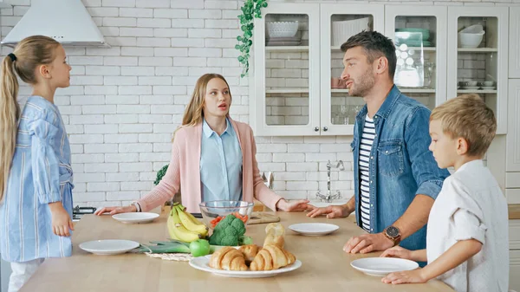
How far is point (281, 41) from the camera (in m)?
4.55
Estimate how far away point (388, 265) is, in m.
1.83
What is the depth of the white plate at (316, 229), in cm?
243.3
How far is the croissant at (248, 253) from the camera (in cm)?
180.5
